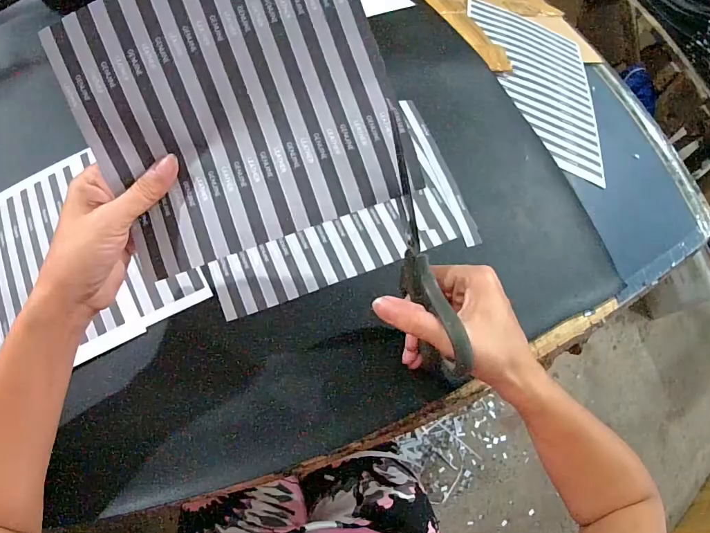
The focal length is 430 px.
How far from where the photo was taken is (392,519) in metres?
0.463

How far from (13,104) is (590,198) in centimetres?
72.6

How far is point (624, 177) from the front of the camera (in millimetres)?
494

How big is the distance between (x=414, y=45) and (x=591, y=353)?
3.931 ft

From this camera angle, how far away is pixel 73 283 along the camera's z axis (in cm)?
21.7

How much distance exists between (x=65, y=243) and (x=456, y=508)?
113.5 cm

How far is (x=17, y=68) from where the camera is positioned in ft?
1.278

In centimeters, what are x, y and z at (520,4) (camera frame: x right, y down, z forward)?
(32.8, -47.2, 63.4)

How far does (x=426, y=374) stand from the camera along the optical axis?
1.128ft

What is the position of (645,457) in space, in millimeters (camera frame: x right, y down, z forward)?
(1025, 639, 1090)

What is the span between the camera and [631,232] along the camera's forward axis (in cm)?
45.7

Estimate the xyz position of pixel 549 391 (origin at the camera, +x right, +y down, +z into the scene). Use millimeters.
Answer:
(141, 88, 271)

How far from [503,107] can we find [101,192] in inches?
18.37

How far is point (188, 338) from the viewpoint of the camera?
0.324 metres

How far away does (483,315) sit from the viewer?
0.277m

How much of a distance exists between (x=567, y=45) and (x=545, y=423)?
2.061 feet

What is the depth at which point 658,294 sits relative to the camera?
1.407 m

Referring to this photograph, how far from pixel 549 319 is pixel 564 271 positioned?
6.0 centimetres
